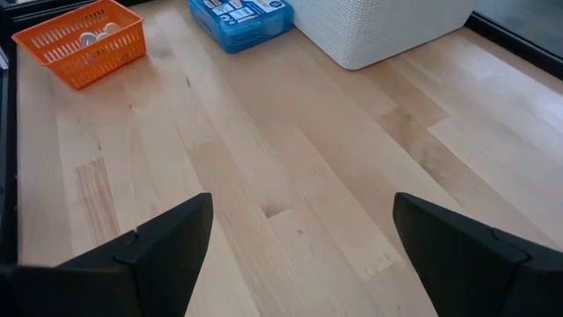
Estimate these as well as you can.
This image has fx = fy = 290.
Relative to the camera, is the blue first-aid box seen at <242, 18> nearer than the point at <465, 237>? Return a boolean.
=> false
